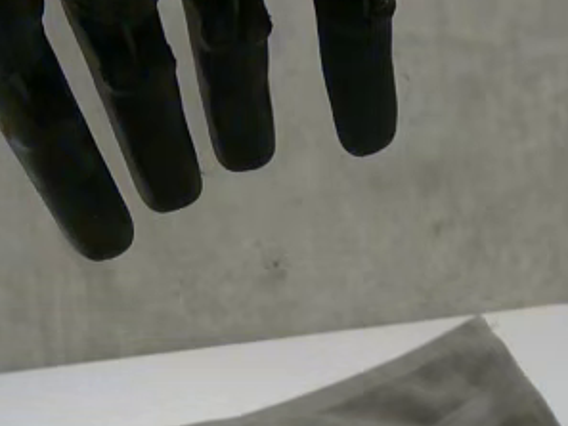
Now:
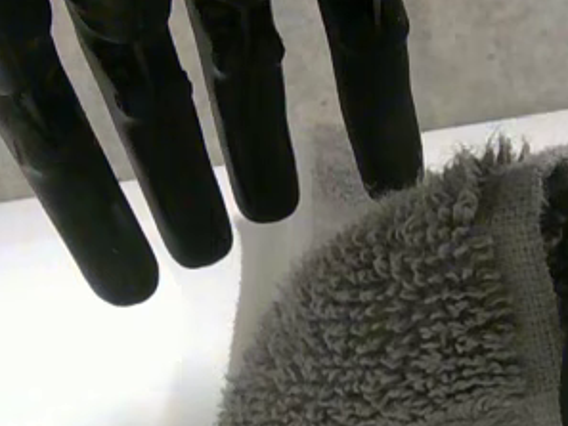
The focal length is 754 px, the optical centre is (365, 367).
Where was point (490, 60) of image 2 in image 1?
[175, 296]
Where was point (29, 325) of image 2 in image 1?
out of view
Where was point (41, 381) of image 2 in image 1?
out of view
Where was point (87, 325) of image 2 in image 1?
out of view
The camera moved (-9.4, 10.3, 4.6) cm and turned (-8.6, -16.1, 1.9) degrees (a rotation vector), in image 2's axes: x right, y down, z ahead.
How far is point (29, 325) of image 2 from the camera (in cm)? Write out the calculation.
Match in image 1: out of view, so can't triangulate
Depth by eye: about 33.5 cm
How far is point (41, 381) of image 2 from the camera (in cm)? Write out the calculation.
Match in image 1: out of view, so can't triangulate
Depth by eye: about 28.2 cm
